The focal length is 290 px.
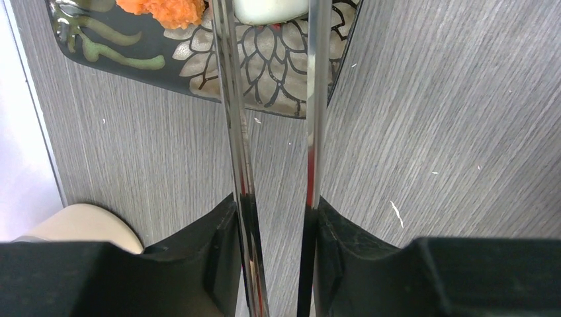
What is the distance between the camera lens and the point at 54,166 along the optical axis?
0.303 metres

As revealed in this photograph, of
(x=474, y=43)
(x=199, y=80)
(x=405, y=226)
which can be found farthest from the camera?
(x=405, y=226)

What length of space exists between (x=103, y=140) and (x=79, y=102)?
0.038 metres

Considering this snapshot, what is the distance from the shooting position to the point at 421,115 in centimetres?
17.3

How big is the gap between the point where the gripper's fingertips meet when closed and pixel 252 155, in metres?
0.080

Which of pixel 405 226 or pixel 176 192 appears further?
pixel 176 192

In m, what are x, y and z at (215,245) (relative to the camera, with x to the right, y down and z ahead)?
(-0.018, 0.024, 0.081)

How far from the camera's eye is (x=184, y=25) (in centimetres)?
15.6

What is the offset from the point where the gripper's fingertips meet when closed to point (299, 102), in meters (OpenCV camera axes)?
(0.013, -0.051, 0.016)

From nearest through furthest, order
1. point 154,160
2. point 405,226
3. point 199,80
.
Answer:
1. point 199,80
2. point 405,226
3. point 154,160

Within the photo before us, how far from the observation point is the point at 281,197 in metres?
0.234

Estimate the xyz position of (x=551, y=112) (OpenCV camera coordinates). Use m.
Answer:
(0.147, -0.026, 0.153)

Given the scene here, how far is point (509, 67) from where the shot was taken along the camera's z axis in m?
0.148

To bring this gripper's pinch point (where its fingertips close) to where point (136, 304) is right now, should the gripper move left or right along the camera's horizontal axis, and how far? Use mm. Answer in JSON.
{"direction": "left", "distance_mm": 20}

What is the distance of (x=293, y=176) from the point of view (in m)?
0.221

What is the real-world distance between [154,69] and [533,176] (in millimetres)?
245

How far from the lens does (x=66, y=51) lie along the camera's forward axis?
19.0cm

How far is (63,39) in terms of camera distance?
0.612 feet

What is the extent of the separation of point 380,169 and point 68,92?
0.873ft

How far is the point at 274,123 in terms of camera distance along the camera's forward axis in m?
0.204

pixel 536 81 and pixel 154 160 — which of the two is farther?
pixel 154 160

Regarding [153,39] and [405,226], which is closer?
[153,39]

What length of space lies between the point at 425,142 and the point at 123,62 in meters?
0.203

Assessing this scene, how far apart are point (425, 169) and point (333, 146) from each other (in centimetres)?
6.2

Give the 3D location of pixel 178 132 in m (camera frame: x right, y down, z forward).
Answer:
(-0.083, -0.023, 0.232)

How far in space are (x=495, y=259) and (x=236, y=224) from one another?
93 mm

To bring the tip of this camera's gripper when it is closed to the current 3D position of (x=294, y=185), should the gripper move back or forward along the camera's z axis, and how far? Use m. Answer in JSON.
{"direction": "forward", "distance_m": 0.075}
